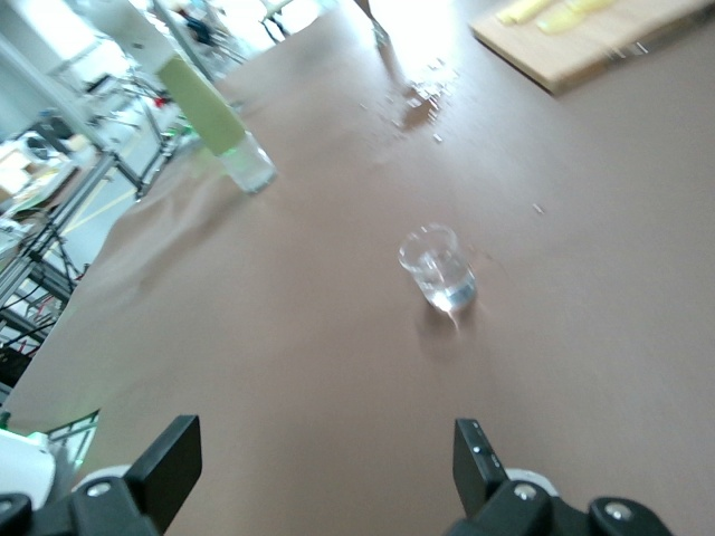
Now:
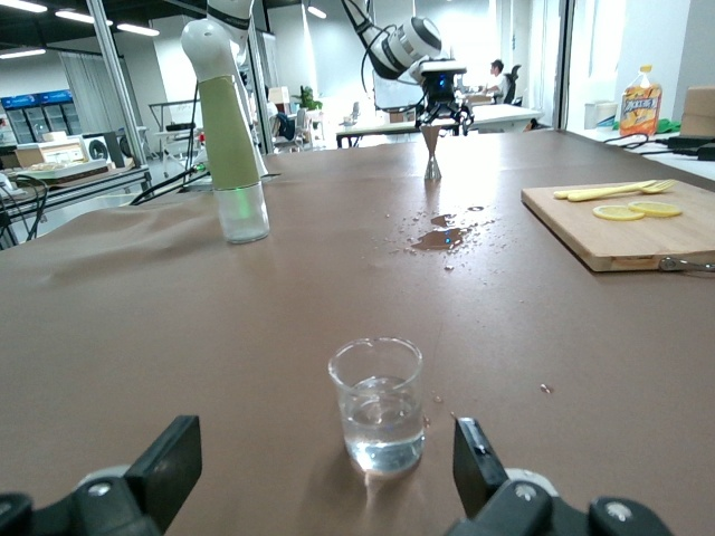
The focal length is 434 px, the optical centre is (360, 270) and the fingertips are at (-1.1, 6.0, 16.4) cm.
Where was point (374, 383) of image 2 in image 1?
[430, 258]
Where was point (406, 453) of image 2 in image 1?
[466, 289]
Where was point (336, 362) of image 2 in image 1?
[402, 257]
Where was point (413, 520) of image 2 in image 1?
[486, 324]
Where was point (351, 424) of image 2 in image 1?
[428, 289]
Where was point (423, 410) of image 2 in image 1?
[466, 260]
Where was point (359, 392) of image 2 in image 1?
[423, 268]
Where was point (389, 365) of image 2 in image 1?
[434, 244]
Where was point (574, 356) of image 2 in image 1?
[554, 176]
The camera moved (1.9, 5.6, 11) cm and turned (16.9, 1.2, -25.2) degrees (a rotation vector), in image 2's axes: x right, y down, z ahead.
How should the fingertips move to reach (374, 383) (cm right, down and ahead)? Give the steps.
Match in image 1: (430, 258)
Lens distortion: small
Corrected for the turn = (430, 258) rotated by (-16.9, -1.2, 25.2) degrees = (394, 415)
Disparity in y = 415 - 383 = 32 px
Pixels from centre = 415 - 270 = 145 px
Depth = (focal length * move down - pixels from centre * move ahead) / disparity = (434 * 5.6 - 145 * 11) / 32 = (2430.4 - 1595) / 32 = 835.4 / 32 = 26.1 cm
Right of the camera = (x - centre x) * depth / focal length = (374 - 360) * 26.1 / 434 = 0.8 cm
Down from the camera = (y - centre y) * depth / focal length = (383 - 270) * 26.1 / 434 = 6.8 cm
From the fingertips = (right, down, depth) - fingertips = (0.8, 6.8, 26.1) - (-1.1, 6.0, 16.4) = (1.9, 0.8, 9.7) cm
Would closing now pinch that exact spot? no
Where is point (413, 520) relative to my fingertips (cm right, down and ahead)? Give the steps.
Match in image 1: (486, 324)
Lens distortion: small
Corrected for the turn = (486, 324) rotated by (-16.9, -1.2, 25.2) degrees = (421, 512)
Disparity in x = 421 - 413 = 8 px, too small to triangulate
Estimated depth ≈ 20.4 cm
Right of the camera = (x - centre x) * depth / focal length = (413 - 360) * 20.4 / 434 = 2.5 cm
Down from the camera = (y - centre y) * depth / focal length = (520 - 270) * 20.4 / 434 = 11.8 cm
From the fingertips = (right, down, depth) - fingertips = (2.5, 11.8, 20.4) - (-1.1, 6.0, 16.4) = (3.6, 5.8, 4.0) cm
Would closing now pinch that exact spot? no
